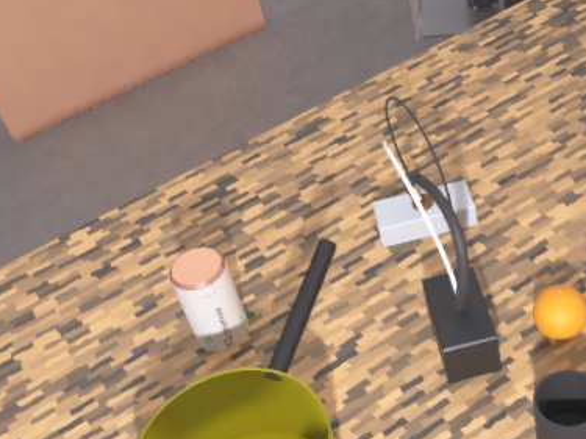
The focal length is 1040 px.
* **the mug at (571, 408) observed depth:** 1.1m
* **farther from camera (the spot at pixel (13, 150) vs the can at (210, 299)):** the spot at pixel (13, 150)
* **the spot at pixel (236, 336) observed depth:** 1.3m
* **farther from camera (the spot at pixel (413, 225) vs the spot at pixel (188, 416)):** the spot at pixel (413, 225)
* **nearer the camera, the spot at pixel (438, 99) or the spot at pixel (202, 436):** the spot at pixel (202, 436)
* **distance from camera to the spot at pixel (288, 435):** 1.2m
